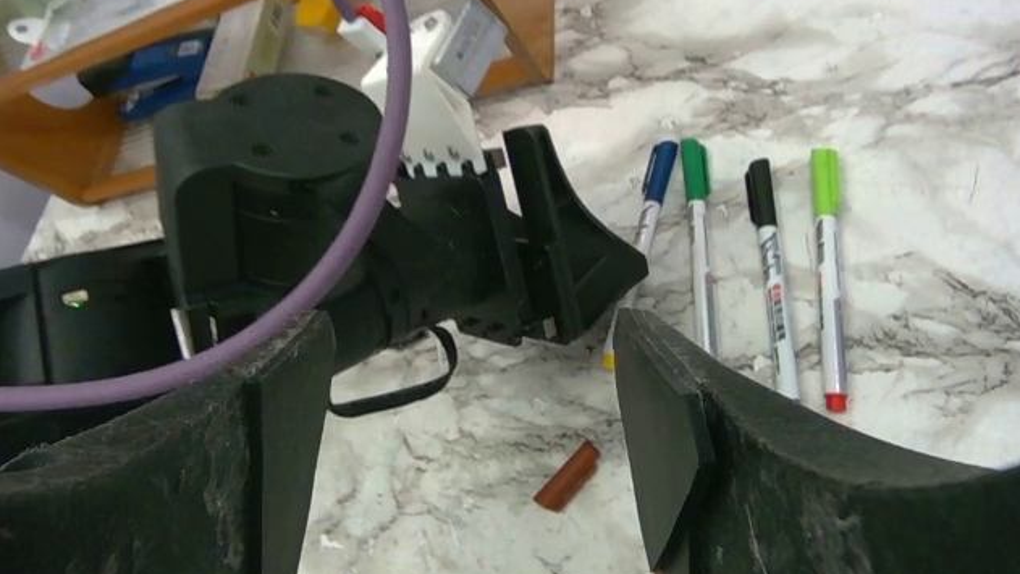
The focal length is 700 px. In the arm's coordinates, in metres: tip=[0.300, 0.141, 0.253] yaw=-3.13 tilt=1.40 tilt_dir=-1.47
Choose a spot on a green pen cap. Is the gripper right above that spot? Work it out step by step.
Green pen cap: at (823, 156)
Where the gripper would land: (711, 490)
Offset right in the picture ~ 0.087 m
Offset up in the picture ~ 0.161 m
Picture right, in the arm's axes = (cos(yaw), sin(yaw)) = (cos(-3.13), sin(-3.13)) = (-1.000, -0.012)
Picture up, in the arm's axes = (-sin(yaw), cos(yaw)) = (0.012, -1.000)
Move = offset right * picture right + offset up * picture up = 0.087 * (-1.000, -0.012) + 0.161 * (0.012, -1.000) = (-0.085, -0.162) m
Target = tip + move = (0.300, 0.141) + (-0.085, -0.162) = (0.215, -0.021) m
Distance to move = sqrt((-0.085)**2 + (-0.162)**2) = 0.183 m
Lined up (within 0.02 m)? 0.183 >= 0.02, so no
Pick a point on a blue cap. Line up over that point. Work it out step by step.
Blue cap: at (666, 151)
Where the gripper would land: (711, 490)
Offset right in the picture ~ 0.005 m (as if seen from straight overhead; perspective puts the point's pixel left of the landing spot)
Offset up in the picture ~ 0.189 m
Picture right, in the arm's axes = (cos(yaw), sin(yaw)) = (cos(-3.13), sin(-3.13)) = (-1.000, -0.012)
Picture up, in the arm's axes = (-sin(yaw), cos(yaw)) = (0.012, -1.000)
Move = offset right * picture right + offset up * picture up = 0.005 * (-1.000, -0.012) + 0.189 * (0.012, -1.000) = (-0.003, -0.189) m
Target = tip + move = (0.300, 0.141) + (-0.003, -0.189) = (0.297, -0.048) m
Distance to move = sqrt((-0.003)**2 + (-0.189)**2) = 0.189 m
Lined up already (within 0.02 m)? 0.189 >= 0.02, so no
